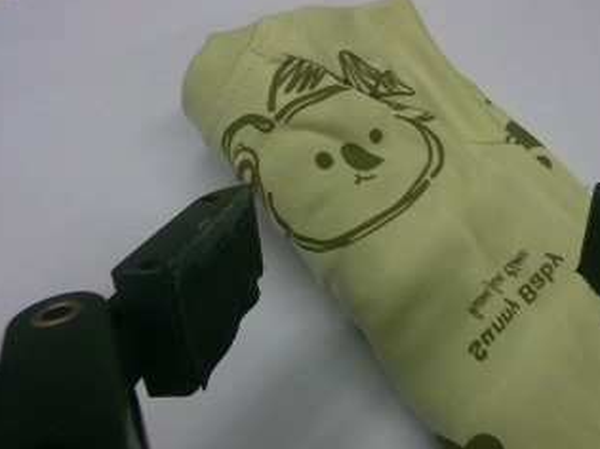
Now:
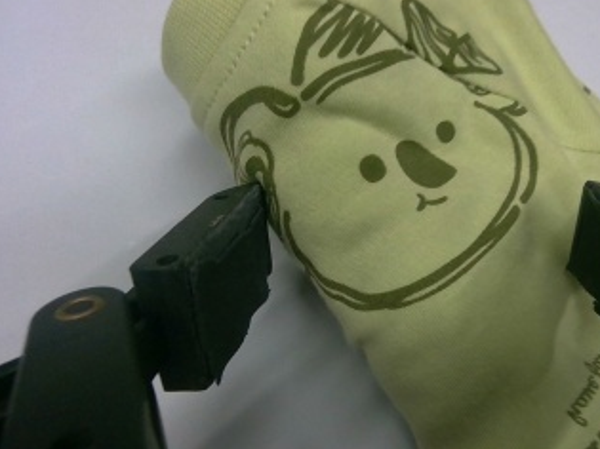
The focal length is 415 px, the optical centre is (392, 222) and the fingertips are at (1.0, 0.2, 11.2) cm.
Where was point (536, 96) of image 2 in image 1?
[444, 107]
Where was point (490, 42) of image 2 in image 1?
[408, 74]
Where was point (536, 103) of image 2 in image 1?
[444, 112]
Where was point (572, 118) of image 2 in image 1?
[472, 121]
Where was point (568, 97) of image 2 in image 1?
[469, 107]
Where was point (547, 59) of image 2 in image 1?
[452, 83]
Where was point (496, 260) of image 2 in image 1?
[413, 214]
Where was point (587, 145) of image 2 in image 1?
[484, 139]
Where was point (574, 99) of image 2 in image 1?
[474, 108]
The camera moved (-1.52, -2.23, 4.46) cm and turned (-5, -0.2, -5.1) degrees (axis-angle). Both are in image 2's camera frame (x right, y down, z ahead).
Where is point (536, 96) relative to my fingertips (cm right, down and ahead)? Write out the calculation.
Same point in image 1: (444, 107)
Lens distortion: small
Corrected for the turn = (444, 107) rotated by (5, 0.2, 5.1) degrees = (459, 72)
Parallax in x = 459 − 536 = -77 px
Pixels from centre = 459 − 392 = 67 px
Depth = (focal length × move right − pixels from centre × move ahead) ÷ parallax = (415 × (-1.52) − 67 × 4.46) ÷ (-77) = (-630.8 − 298.82) ÷ (-77) = -929.62 ÷ (-77) = 12.1 cm
Right of the camera = (x − centre x) × depth ÷ focal length = (536 − 392) × 12.1 ÷ 415 = 4.2 cm
Down from the camera = (y − centre y) × depth ÷ focal length = (96 − 222) × 12.1 ÷ 415 = -3.7 cm
From the fingertips = (right, down, depth) − fingertips = (4.2, -3.7, 12.1) − (1.0, 0.2, 11.2) = (3.2, -3.9, 0.9) cm
If I closed now, would that point be between the fingertips? no
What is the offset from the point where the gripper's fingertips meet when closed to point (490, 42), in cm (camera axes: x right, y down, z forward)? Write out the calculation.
Same point in image 1: (408, 74)
Lens distortion: small
Corrected for the turn = (408, 74) rotated by (5, 0.2, 5.1) degrees = (425, 34)
Parallax in x = 425 − 490 = -65 px
Pixels from centre = 425 − 392 = 33 px
Depth = (focal length × move right − pixels from centre × move ahead) ÷ parallax = (415 × (-1.52) − 33 × 4.46) ÷ (-65) = (-630.8 − 147.18) ÷ (-65) = -777.98 ÷ (-65) = 12.0 cm
Right of the camera = (x − centre x) × depth ÷ focal length = (490 − 392) × 12.0 ÷ 415 = 2.8 cm
Down from the camera = (y − centre y) × depth ÷ focal length = (42 − 222) × 12.0 ÷ 415 = -5.2 cm
From the fingertips = (right, down, depth) − fingertips = (2.8, -5.2, 12.0) − (1.0, 0.2, 11.2) = (1.8, -5.4, 0.8) cm
If I closed now, would that point be between the fingertips? no
